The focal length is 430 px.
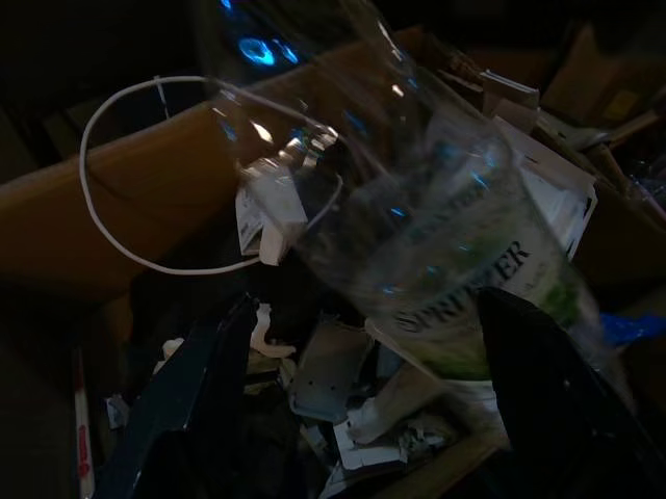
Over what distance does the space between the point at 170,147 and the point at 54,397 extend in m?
0.236

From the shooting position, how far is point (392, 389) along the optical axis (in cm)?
31.5

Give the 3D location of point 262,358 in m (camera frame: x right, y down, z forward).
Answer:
(-0.062, 0.092, 0.356)

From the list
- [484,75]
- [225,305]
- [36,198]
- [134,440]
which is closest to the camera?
[134,440]

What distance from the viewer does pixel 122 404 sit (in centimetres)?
36.5

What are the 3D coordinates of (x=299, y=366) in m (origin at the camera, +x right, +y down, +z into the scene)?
(-0.030, 0.095, 0.343)

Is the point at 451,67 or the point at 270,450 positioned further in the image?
the point at 451,67

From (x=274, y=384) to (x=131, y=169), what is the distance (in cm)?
21.3

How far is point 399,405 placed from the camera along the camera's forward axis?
310 millimetres

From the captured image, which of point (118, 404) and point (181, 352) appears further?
point (118, 404)

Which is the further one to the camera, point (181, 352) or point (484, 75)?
point (484, 75)

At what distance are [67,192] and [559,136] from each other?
0.391 metres

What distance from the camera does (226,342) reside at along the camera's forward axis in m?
0.085

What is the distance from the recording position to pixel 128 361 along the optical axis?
1.130ft

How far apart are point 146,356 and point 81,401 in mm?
110

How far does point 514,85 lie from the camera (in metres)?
0.344

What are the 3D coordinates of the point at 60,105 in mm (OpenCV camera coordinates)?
(-237, -123, 364)

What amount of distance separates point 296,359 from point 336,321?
0.059 metres

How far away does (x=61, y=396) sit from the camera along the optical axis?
0.373m

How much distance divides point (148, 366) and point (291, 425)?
12.0 centimetres

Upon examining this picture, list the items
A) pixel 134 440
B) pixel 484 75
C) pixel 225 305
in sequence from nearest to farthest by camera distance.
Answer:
pixel 134 440 → pixel 225 305 → pixel 484 75

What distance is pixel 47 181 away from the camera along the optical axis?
1.031 ft

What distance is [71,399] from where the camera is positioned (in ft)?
1.263
